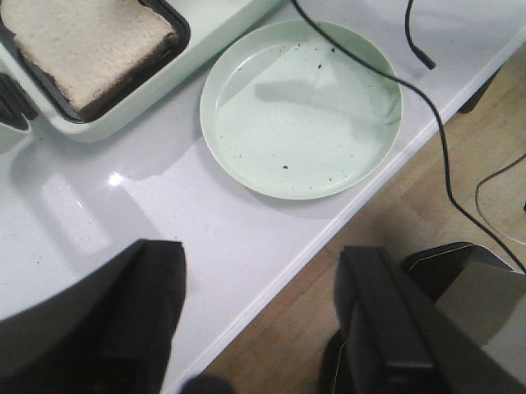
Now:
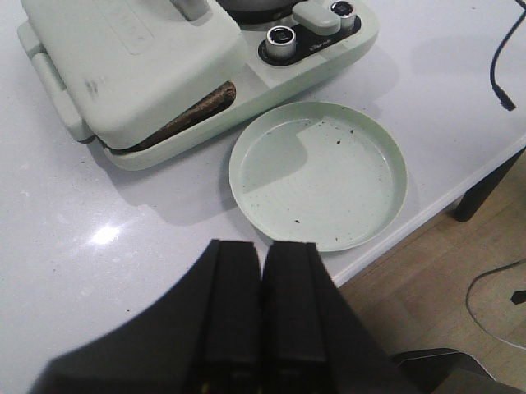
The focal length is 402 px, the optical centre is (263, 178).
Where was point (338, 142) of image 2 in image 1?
[319, 66]
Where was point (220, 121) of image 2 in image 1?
[179, 68]
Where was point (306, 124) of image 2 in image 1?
[281, 50]
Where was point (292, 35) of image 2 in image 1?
out of view
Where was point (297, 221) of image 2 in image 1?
[285, 166]
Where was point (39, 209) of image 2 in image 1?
[6, 199]
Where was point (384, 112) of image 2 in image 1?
[367, 19]
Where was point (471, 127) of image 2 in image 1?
[469, 20]
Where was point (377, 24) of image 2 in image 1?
out of view
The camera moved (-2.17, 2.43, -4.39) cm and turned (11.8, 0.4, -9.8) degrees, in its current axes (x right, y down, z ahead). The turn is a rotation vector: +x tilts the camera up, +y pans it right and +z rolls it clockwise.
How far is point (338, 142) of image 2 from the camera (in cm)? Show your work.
Match in image 1: (319, 66)
Lens distortion: small
Without the rotation = (319, 66) rotated by (-11.8, -0.4, 9.8) degrees = (325, 162)
Parallax in y = 162 - 142 = 20 px
Pixels from centre = 162 - 178 = -16 px
Depth = (focal length * move down - pixels from centre * move ahead) / parallax = (402 * 2.43 - (-16) * (-4.39)) / 20 = (976.86 - 70.24) / 20 = 906.62 / 20 = 45.3 cm
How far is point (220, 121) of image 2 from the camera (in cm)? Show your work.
Match in image 1: (179, 68)
Lens distortion: small
Without the rotation = (179, 68) rotated by (-11.8, -0.4, 9.8) degrees = (192, 141)
Parallax in x = 192 - 220 = -28 px
Pixels from centre = 192 - 263 = -71 px
Depth = (focal length * move right - pixels from centre * move ahead) / parallax = (402 * (-2.17) - (-71) * (-4.39)) / (-28) = (-872.34 - 311.69) / (-28) = -1184.03 / (-28) = 42.3 cm
